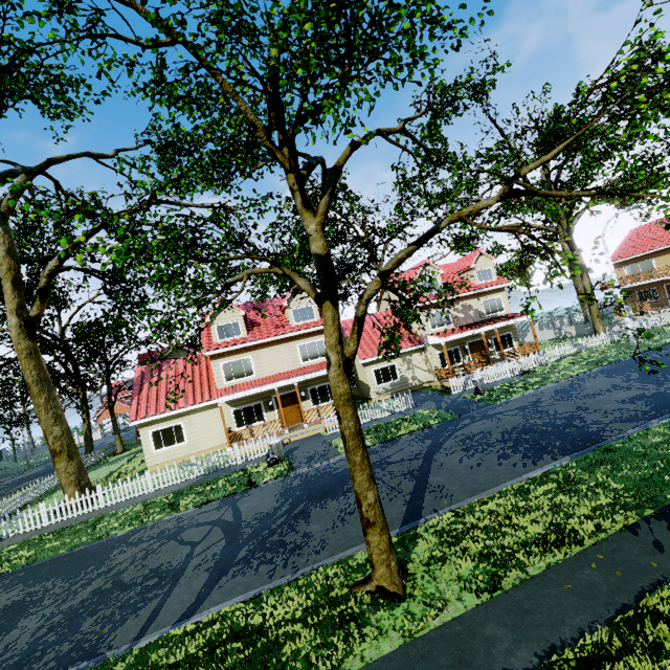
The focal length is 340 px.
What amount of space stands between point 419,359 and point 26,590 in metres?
22.9

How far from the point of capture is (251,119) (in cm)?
697

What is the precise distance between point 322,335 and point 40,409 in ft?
51.6

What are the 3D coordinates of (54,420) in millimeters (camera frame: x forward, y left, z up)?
(16984, 14198, -4326)

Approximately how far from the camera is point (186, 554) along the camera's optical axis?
973cm

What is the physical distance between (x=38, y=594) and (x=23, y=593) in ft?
2.50

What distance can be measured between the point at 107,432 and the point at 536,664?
74766 mm

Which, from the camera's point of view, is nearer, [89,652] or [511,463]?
[89,652]

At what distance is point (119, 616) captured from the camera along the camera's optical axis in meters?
7.68

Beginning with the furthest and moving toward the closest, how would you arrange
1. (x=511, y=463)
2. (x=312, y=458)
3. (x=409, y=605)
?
(x=312, y=458)
(x=511, y=463)
(x=409, y=605)

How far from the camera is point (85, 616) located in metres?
8.01

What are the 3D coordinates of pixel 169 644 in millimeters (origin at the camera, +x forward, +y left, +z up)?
(6293, 3117, -5811)

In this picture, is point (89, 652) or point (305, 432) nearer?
point (89, 652)

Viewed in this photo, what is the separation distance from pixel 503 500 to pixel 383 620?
4.42 meters

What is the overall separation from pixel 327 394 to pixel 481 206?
18.3 m

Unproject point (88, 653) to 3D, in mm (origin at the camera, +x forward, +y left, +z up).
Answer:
(6758, 4973, -6430)

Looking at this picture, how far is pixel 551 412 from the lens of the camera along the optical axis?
13.8 m

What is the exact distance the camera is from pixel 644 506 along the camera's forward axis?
22.2 feet

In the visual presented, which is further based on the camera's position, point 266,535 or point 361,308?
point 266,535

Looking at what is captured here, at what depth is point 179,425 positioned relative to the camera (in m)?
21.1

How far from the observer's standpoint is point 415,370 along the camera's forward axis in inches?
1003

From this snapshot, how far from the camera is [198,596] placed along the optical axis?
7.69m

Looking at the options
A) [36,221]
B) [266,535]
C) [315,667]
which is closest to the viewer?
[315,667]
